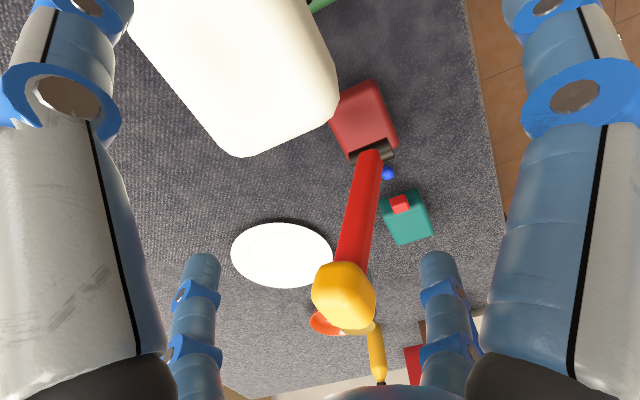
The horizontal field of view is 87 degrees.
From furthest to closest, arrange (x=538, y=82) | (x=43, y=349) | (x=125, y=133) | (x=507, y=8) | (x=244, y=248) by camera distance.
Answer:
(x=244, y=248) > (x=125, y=133) > (x=507, y=8) > (x=538, y=82) > (x=43, y=349)

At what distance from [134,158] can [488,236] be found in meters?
0.830

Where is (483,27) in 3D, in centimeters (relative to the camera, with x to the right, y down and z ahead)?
(57.6, -60.8, 119.3)

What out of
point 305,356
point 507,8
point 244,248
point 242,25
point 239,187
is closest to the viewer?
point 507,8

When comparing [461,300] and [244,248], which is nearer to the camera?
[461,300]

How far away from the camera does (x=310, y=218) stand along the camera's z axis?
79.9 centimetres

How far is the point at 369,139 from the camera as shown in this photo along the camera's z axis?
60.1cm

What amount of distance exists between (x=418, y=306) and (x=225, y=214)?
0.662 m

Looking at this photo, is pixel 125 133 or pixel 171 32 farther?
pixel 125 133

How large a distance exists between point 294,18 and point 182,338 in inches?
5.16

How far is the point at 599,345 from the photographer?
0.040 meters

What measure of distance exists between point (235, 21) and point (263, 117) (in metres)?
0.041

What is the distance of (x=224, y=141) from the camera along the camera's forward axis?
0.551ft

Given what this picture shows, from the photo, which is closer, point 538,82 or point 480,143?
point 538,82

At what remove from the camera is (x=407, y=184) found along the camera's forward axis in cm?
73.4

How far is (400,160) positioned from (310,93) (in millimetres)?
567

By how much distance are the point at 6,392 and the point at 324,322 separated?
1.099m

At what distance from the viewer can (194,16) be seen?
13.0cm

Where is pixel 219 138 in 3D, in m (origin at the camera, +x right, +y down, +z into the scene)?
(-0.050, -0.030, 0.167)

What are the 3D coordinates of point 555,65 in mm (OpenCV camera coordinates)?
(45, -26, 65)

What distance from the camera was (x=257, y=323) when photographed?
1.114 m

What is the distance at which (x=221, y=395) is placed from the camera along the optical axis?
11.0 centimetres

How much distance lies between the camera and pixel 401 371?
2.453 metres
